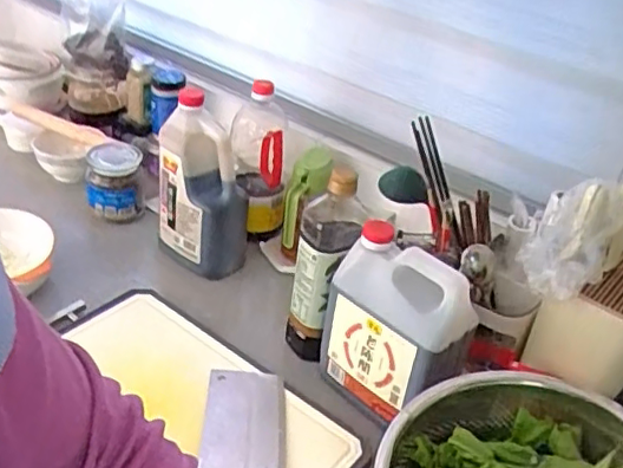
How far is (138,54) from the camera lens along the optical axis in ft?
3.85

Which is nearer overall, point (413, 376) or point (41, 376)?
point (41, 376)

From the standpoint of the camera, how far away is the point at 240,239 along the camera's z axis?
1.05m

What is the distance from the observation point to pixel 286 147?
3.395 feet

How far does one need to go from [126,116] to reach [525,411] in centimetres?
85.7

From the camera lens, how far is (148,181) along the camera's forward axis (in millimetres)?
1230

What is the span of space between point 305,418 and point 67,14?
2.815 ft

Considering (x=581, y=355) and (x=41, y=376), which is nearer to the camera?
(x=41, y=376)

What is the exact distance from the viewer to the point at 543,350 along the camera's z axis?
0.81m

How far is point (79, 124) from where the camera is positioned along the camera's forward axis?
1.21 metres

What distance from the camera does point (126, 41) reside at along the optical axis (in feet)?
3.91

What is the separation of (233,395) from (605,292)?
0.44m

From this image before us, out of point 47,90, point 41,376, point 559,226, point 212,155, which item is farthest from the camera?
point 47,90

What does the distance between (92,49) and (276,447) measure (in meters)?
0.79

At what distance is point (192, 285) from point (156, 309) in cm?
11.6

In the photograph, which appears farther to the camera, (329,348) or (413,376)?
(329,348)

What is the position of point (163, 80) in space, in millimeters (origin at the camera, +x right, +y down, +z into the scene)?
(-252, -260, 1148)

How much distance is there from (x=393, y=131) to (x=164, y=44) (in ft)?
1.49

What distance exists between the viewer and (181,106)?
948 mm

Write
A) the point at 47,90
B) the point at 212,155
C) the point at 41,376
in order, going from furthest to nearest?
1. the point at 47,90
2. the point at 212,155
3. the point at 41,376

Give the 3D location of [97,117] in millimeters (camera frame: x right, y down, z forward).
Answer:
(-394, -214, 1237)

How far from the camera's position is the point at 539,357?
32.42 inches

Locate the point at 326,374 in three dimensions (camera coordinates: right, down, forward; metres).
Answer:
(0.019, 0.184, 0.893)
